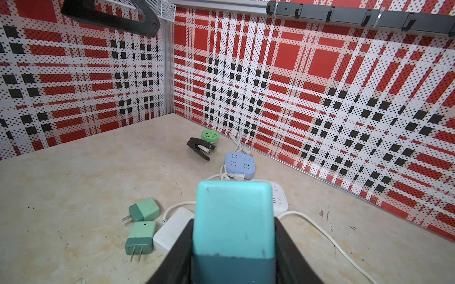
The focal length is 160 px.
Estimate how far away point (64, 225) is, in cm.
29.7
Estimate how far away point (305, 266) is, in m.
0.06
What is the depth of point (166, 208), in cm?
36.6
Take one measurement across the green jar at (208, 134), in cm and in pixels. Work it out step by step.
Real size ≈ 7.2 cm
Opposite edges: (202, 131), (218, 140)
Size in pixels = √((218 − 202)² + (140 − 131)²) = 18 px
